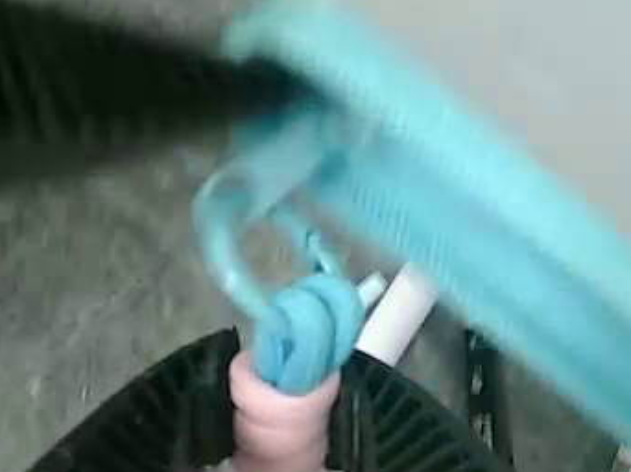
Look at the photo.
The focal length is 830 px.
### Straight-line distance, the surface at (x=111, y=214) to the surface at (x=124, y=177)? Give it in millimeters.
~10 mm.

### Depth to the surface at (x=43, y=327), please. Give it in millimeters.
~215 mm.

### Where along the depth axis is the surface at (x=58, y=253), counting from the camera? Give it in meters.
~0.215 m.

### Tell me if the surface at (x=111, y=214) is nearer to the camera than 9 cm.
No.

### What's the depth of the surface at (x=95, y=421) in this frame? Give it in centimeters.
~10.6 cm.

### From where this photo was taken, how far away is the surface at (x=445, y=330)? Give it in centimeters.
~22.5 cm.

